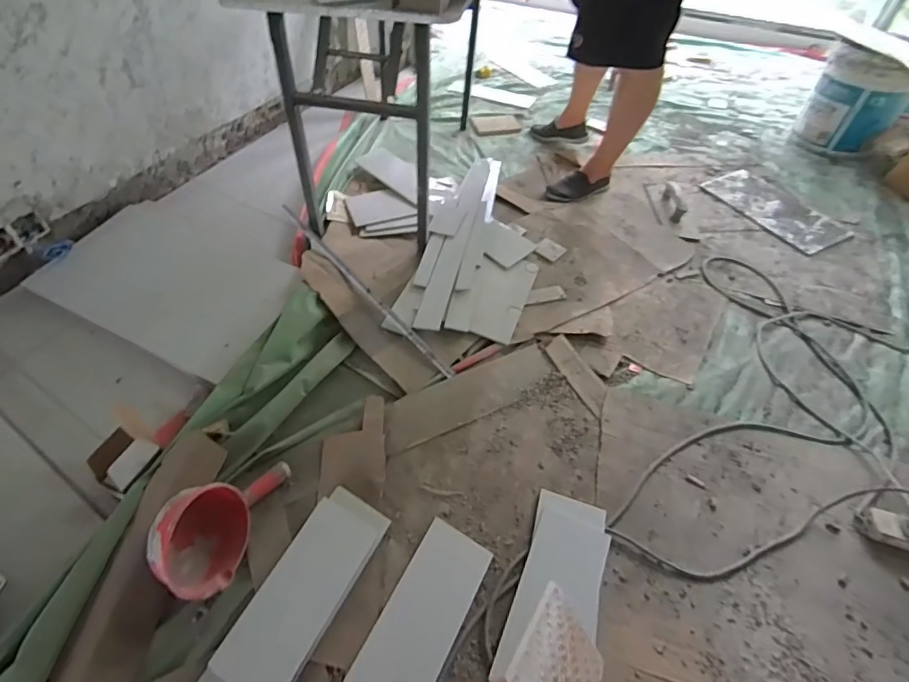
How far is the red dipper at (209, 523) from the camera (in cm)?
89.5
